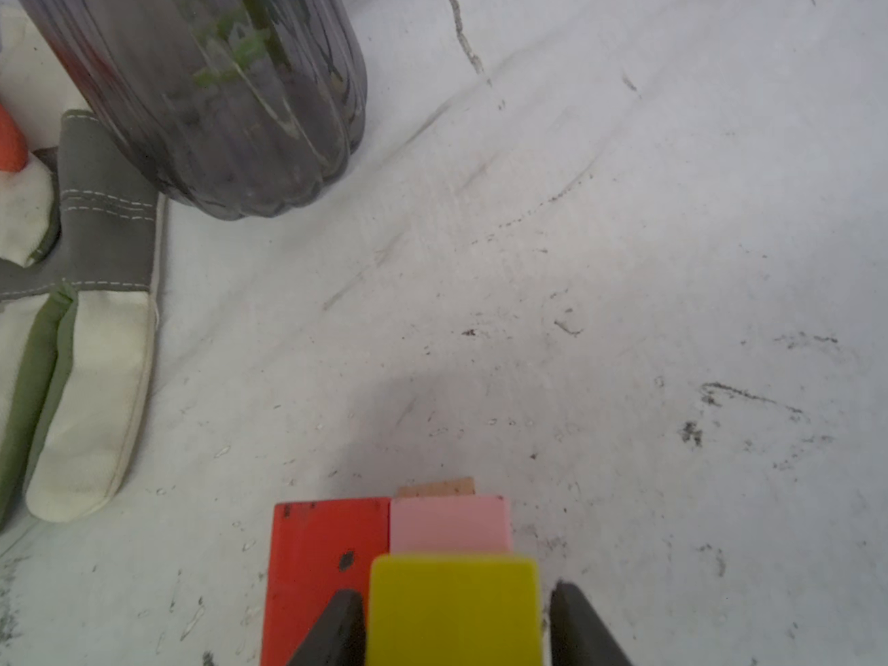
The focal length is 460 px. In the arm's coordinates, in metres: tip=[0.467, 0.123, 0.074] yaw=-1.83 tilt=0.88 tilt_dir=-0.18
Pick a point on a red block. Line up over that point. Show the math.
Red block: pixel (325, 567)
Where the gripper would land: (445, 609)
Offset right in the picture ~ -0.030 m
Offset up in the picture ~ 0.008 m
Picture right, in the arm's axes = (cos(yaw), sin(yaw)) = (cos(-1.83), sin(-1.83)) = (-0.256, -0.967)
Picture up, in the arm's axes = (-sin(yaw), cos(yaw)) = (0.967, -0.256)
Move = offset right * picture right + offset up * picture up = -0.030 * (-0.256, -0.967) + 0.008 * (0.967, -0.256) = (0.015, 0.027) m
New position = tip + move = (0.467, 0.123) + (0.015, 0.027) = (0.482, 0.150) m
Length of the move = sqrt(0.015**2 + 0.027**2) = 0.031 m
Lined up before the move (within 0.02 m)? 0.031 >= 0.02, so no
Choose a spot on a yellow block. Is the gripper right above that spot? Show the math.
Yellow block: pixel (452, 658)
Where the gripper would land: (445, 609)
Offset right in the picture ~ 0.003 m
Offset up in the picture ~ -0.004 m
Picture right, in the arm's axes = (cos(yaw), sin(yaw)) = (cos(-1.83), sin(-1.83)) = (-0.256, -0.967)
Picture up, in the arm's axes = (-sin(yaw), cos(yaw)) = (0.967, -0.256)
Move = offset right * picture right + offset up * picture up = 0.003 * (-0.256, -0.967) + (-0.004) * (0.967, -0.256) = (-0.005, -0.002) m
New position = tip + move = (0.467, 0.123) + (-0.005, -0.002) = (0.462, 0.121) m
Length of the move = sqrt((-0.005)**2 + (-0.002)**2) = 0.005 m
Lined up (within 0.02 m)? 0.005 < 0.02, so yes
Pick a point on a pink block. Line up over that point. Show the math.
Pink block: pixel (450, 524)
Where the gripper would land: (445, 609)
Offset right in the picture ~ 0.000 m
Offset up in the picture ~ 0.016 m
Picture right, in the arm's axes = (cos(yaw), sin(yaw)) = (cos(-1.83), sin(-1.83)) = (-0.256, -0.967)
Picture up, in the arm's axes = (-sin(yaw), cos(yaw)) = (0.967, -0.256)
Move = offset right * picture right + offset up * picture up = 0.000 * (-0.256, -0.967) + 0.016 * (0.967, -0.256) = (0.015, -0.004) m
New position = tip + move = (0.467, 0.123) + (0.015, -0.004) = (0.482, 0.119) m
Length of the move = sqrt(0.015**2 + (-0.004)**2) = 0.016 m
Lined up before the move (within 0.02 m)? 0.016 < 0.02, so yes
